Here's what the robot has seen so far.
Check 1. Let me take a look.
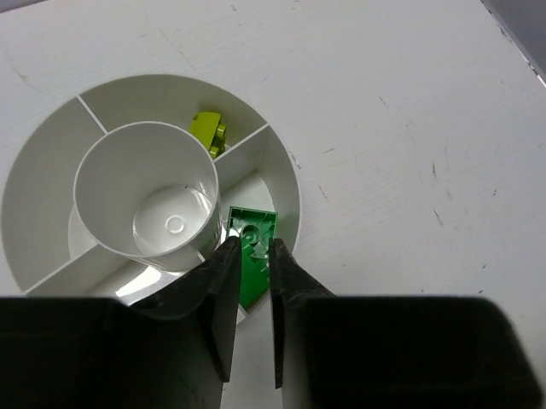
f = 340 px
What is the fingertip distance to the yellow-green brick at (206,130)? 87 millimeters
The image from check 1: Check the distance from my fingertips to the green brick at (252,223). 69 millimeters
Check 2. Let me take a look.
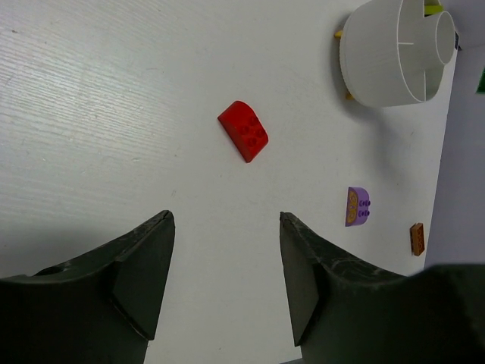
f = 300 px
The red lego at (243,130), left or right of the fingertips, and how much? 11 millimeters to the right
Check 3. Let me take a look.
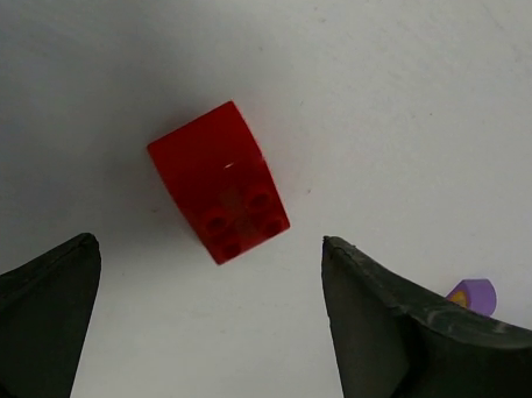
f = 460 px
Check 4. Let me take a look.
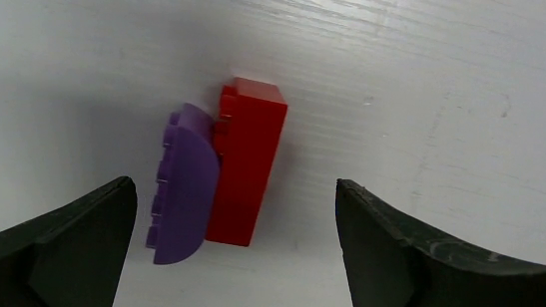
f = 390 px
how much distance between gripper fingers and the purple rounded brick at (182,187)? 20 millimeters
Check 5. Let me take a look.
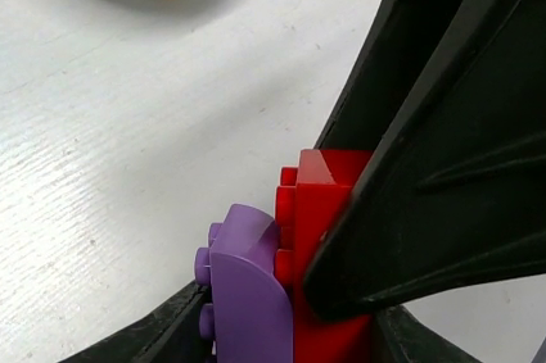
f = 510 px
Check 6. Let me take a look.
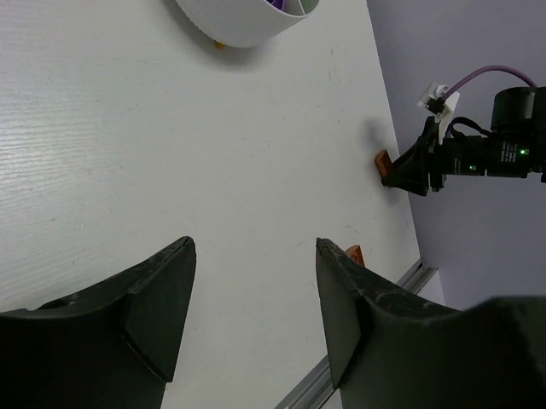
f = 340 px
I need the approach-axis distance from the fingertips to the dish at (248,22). 236 millimeters
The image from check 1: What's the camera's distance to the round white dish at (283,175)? 207 millimeters
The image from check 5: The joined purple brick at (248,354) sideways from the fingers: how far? 9 millimeters to the left
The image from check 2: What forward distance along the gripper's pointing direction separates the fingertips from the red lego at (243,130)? 158 millimeters
